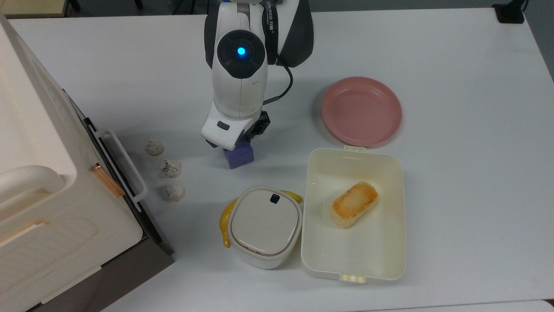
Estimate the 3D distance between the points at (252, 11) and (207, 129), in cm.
20.7
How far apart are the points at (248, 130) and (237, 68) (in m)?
0.208
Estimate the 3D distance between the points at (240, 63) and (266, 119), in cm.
26.2
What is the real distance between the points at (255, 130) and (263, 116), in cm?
5.2
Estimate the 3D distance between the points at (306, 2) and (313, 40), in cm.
6.2
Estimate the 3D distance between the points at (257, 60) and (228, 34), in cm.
5.5
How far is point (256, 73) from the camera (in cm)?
55.7
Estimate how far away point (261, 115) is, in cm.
80.9
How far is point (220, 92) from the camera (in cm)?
59.5
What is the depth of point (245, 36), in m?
0.555
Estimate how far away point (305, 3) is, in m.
0.629
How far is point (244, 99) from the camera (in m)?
0.596
